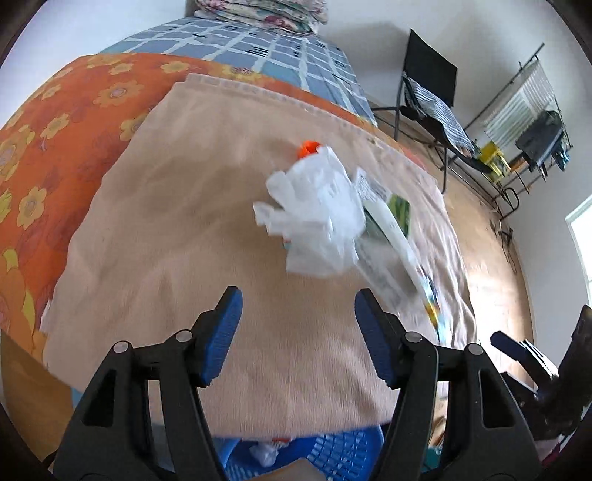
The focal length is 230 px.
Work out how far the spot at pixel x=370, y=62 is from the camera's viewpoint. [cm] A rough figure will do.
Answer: 132 cm
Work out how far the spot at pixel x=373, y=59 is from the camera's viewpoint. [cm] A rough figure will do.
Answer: 129 cm
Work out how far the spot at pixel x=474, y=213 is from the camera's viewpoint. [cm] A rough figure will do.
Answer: 151 cm
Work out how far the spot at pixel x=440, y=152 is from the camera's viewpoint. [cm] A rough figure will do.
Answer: 165 cm
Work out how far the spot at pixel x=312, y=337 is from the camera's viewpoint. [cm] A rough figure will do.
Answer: 21 cm
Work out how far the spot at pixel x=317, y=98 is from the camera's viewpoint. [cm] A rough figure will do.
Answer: 50 cm
